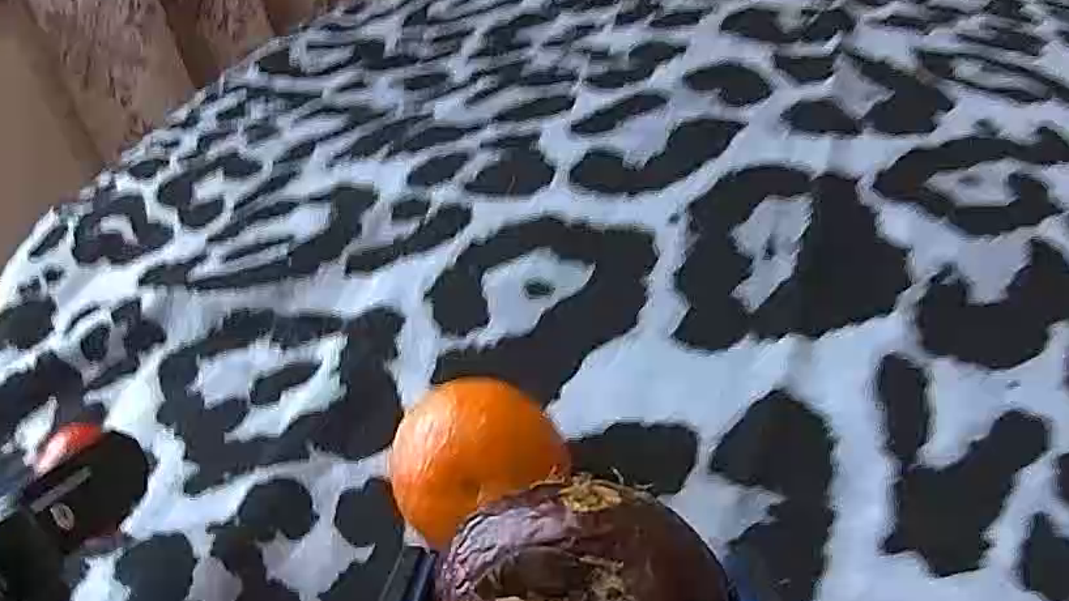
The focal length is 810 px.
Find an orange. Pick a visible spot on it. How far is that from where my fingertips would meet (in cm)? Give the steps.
Where the fingertips would meet: pixel (578, 590), depth: about 12.9 cm
Orange: pixel (476, 440), depth: about 16.6 cm
Ahead = object depth - fingertip depth = 16.6 - 12.9 = 3.7 cm
Right of the fingertips: about -2.1 cm
Down from the fingertips: about -2.2 cm
Straight-line distance = sqrt(ahead^2 + right^2 + down^2) = sqrt(3.7^2 + (-2.1)^2 + (-2.2)^2) = 4.8 cm
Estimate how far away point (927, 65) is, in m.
0.278
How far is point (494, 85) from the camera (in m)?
0.337
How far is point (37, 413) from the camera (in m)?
0.250
